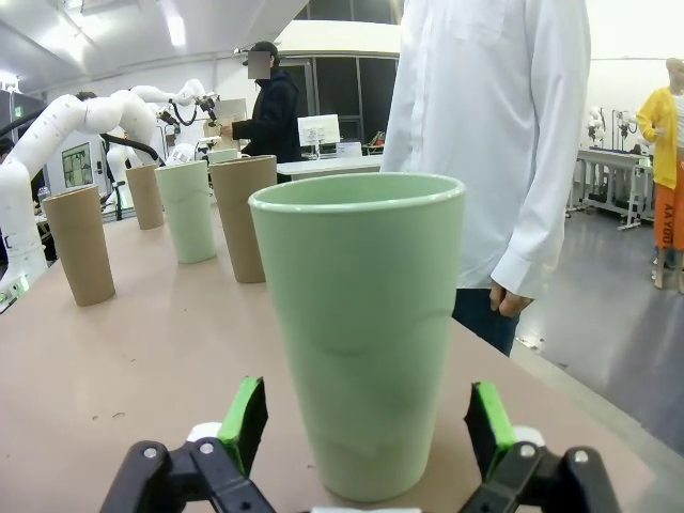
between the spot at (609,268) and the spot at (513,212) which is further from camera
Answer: the spot at (609,268)
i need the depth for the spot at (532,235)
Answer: 1.8 ft
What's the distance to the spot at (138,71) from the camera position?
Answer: 16.6 ft
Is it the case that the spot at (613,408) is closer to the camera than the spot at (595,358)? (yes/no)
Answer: yes
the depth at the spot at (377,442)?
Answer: 0.5 ft
